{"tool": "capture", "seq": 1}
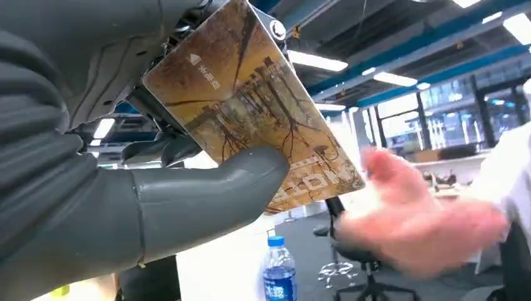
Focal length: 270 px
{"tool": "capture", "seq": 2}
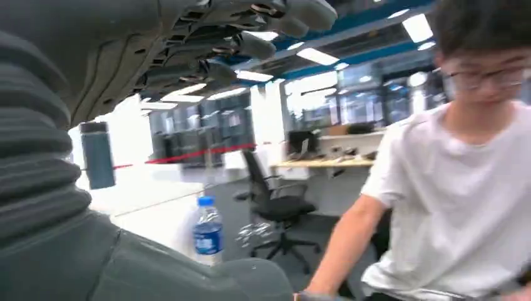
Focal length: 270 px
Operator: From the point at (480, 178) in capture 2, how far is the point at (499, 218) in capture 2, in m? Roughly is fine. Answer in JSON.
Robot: {"estimate_m": 0.10}
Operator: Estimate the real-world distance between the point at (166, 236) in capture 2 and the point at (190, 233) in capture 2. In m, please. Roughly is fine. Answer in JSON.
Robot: {"estimate_m": 0.06}
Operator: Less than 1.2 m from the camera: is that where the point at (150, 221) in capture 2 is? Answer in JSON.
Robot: {"estimate": true}
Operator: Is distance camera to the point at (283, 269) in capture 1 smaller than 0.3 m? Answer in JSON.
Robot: {"estimate": false}
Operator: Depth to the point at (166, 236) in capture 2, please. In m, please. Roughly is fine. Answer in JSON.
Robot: {"estimate_m": 0.56}
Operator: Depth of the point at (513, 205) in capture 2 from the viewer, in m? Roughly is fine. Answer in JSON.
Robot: {"estimate_m": 0.61}
